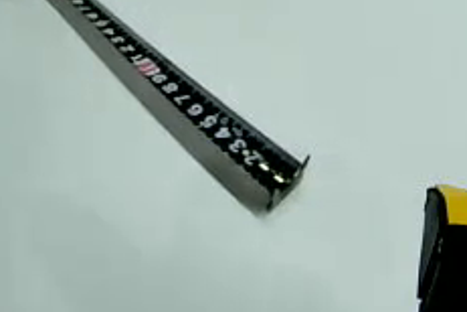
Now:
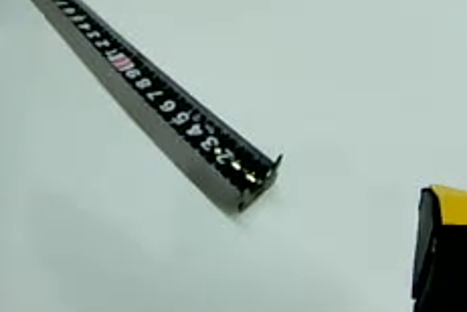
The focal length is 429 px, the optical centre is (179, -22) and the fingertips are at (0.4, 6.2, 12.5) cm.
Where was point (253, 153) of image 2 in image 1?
[280, 154]
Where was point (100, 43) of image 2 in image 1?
[124, 48]
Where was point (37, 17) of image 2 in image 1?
[58, 21]
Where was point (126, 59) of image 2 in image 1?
[151, 64]
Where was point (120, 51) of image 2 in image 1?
[145, 56]
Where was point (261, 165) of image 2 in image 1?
[288, 165]
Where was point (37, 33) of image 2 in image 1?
[57, 37]
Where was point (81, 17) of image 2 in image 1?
[105, 22]
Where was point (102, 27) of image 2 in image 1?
[126, 32]
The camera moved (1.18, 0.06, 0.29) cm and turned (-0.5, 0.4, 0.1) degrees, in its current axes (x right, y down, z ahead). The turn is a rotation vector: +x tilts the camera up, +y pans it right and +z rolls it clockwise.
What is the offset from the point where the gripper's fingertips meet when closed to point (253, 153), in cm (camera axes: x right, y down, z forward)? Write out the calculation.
In image 1: (280, 154)
Lens distortion: too large to triangulate
Depth by eye ≈ 17.7 cm
Right of the camera ≈ 3.3 cm
Down from the camera ≈ 7.7 cm
Offset = (right, down, depth) − fingertips = (3.3, 7.7, 17.7) − (0.4, 6.2, 12.5) = (2.9, 1.5, 5.2) cm
Is that point where the fingertips would close? no
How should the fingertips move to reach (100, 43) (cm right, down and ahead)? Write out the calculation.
In image 1: (124, 48)
Lens distortion: small
Corrected for the turn = (124, 48) rotated by (0.5, -0.4, -0.1) degrees = (121, 44)
Disparity in x = 121 − 100 = 21 px
Pixels from centre = 121 − 179 = -58 px
Depth = (focal length × move right − pixels from centre × move ahead) ÷ disparity = (429 × 1.18 − (-58) × 0.29) ÷ 21 = (506.22 − (-16.82)) ÷ 21 = 523.04 ÷ 21 = 24.9 cm
Right of the camera ≈ -4.7 cm
Down from the camera ≈ 3.9 cm
Offset = (right, down, depth) − fingertips = (-4.7, 3.9, 24.9) − (0.4, 6.2, 12.5) = (-5.1, -2.3, 12.4) cm
Is that point where the fingertips would close? no
